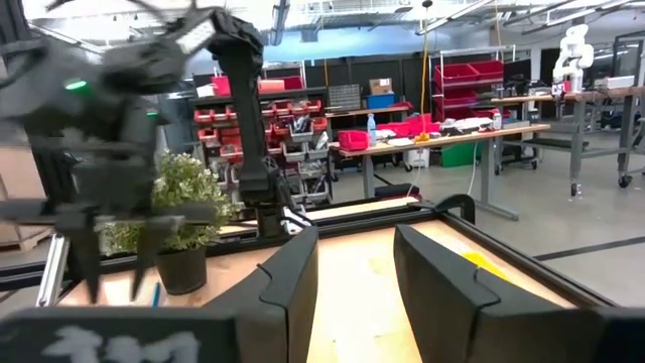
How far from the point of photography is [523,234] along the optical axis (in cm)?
249.9

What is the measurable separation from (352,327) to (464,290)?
0.38m

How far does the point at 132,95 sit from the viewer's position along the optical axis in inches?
12.75

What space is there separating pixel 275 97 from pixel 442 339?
7.922 ft

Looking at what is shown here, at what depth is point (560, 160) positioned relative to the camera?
14.788 feet

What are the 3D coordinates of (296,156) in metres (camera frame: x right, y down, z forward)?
(-0.199, -0.182, 2.319)

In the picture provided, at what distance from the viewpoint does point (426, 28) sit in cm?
493.0

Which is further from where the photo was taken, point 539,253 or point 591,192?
point 591,192

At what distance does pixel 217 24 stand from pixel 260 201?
322 millimetres

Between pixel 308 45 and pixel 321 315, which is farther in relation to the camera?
pixel 308 45

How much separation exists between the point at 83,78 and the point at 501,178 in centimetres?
445.4

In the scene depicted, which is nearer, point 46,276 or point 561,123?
point 46,276

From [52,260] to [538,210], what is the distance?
339.6 centimetres

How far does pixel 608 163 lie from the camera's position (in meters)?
4.07

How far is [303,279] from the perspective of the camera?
0.07m

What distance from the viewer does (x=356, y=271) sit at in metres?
0.54

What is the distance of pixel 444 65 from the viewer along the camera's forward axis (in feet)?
16.08

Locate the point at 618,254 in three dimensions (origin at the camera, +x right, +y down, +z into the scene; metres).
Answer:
(1.892, 0.465, 2.065)

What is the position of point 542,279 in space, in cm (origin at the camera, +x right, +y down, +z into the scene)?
(30.3, 13.6, 44.6)

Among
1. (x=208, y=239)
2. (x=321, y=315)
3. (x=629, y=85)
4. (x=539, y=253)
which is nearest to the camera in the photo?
(x=321, y=315)

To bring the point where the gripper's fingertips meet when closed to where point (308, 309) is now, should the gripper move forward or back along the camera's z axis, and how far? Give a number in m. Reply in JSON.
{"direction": "back", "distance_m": 0.027}

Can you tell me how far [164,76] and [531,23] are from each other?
6.29 metres

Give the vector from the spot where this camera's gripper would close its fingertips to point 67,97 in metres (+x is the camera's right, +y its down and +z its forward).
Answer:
(-0.229, -0.091, 0.162)

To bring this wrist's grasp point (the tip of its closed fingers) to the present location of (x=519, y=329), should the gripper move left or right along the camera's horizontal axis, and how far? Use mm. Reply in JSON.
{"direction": "right", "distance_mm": 18}

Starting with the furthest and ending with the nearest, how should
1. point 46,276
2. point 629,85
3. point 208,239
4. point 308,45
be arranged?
point 308,45 → point 629,85 → point 46,276 → point 208,239

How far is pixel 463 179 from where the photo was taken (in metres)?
3.90

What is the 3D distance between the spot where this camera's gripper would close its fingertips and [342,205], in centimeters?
79.0
